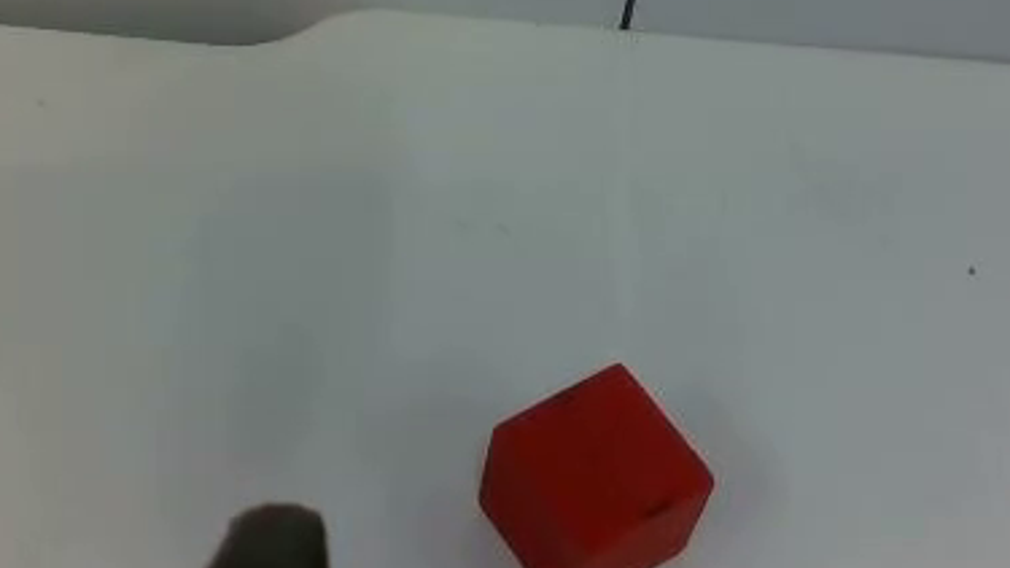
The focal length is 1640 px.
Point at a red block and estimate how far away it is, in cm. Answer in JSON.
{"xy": [596, 491], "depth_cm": 49.8}
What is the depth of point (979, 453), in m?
0.577
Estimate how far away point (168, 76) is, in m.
0.672
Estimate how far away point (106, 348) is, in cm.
58.3
